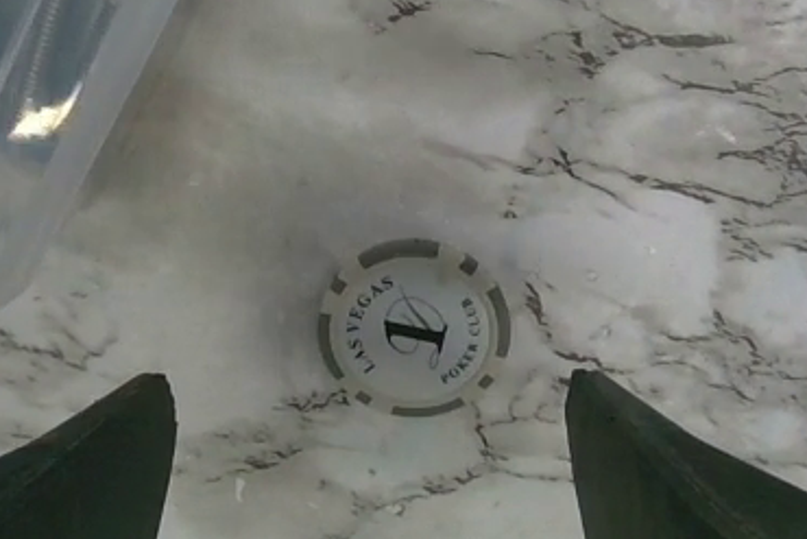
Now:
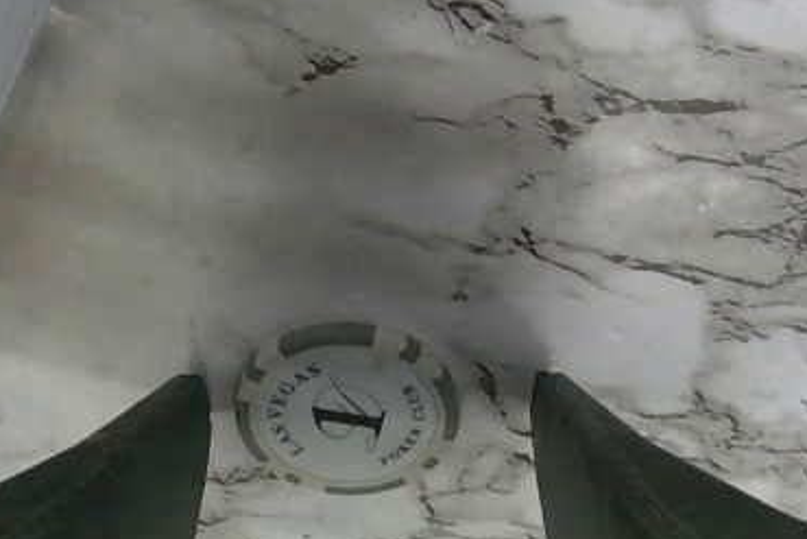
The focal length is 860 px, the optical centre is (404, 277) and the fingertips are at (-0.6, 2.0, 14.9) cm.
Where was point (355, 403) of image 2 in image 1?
[421, 316]
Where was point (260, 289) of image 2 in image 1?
[346, 206]
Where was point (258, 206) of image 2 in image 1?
[349, 130]
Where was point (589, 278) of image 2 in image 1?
[617, 197]
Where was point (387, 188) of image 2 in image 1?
[451, 114]
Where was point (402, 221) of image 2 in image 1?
[463, 143]
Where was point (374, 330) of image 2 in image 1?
[438, 246]
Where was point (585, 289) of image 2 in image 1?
[614, 208]
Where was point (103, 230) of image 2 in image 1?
[225, 152]
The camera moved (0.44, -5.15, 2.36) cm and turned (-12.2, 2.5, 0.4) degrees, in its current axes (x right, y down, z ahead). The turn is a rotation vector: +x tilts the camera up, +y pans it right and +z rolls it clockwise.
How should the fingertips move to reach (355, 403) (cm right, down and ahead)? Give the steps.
Match in image 1: (421, 316)
Lens distortion: small
Corrected for the turn = (421, 316) rotated by (12.2, -2.5, -0.4) degrees = (383, 131)
Disparity in y = 131 − 403 = -272 px
Pixels from centre = 131 − 277 = -146 px
Depth = (focal length × move down − pixels from centre × move ahead) ÷ disparity = (860 × (-5.15) − (-146) × 2.36) ÷ (-272) = (-4429 − (-344.56)) ÷ (-272) = -4084.44 ÷ (-272) = 15.0 cm
Right of the camera = (x − centre x) × depth ÷ focal length = (355 − 404) × 15.0 ÷ 860 = -0.9 cm
Down from the camera = (y − centre y) × depth ÷ focal length = (403 − 277) × 15.0 ÷ 860 = 2.2 cm
Offset = (right, down, depth) − fingertips = (-0.9, 2.2, 15.0) − (-0.6, 2.0, 14.9) = (-0.3, 0.2, 0.1) cm
Between the fingers? yes
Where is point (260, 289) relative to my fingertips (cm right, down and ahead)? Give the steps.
Match in image 1: (346, 206)
Lens distortion: small
Corrected for the turn = (346, 206) rotated by (12.2, -2.5, -0.4) degrees = (304, 15)
Disparity in y = 15 − 289 = -274 px
Pixels from centre = 15 − 277 = -262 px
Depth = (focal length × move down − pixels from centre × move ahead) ÷ disparity = (860 × (-5.15) − (-262) × 2.36) ÷ (-274) = (-4429 − (-618.32)) ÷ (-274) = -3810.68 ÷ (-274) = 13.9 cm
Right of the camera = (x − centre x) × depth ÷ focal length = (260 − 404) × 13.9 ÷ 860 = -2.3 cm
Down from the camera = (y − centre y) × depth ÷ focal length = (289 − 277) × 13.9 ÷ 860 = 0.2 cm
Offset = (right, down, depth) − fingertips = (-2.3, 0.2, 13.9) − (-0.6, 2.0, 14.9) = (-1.7, -1.8, -1.0) cm
Between the fingers? no
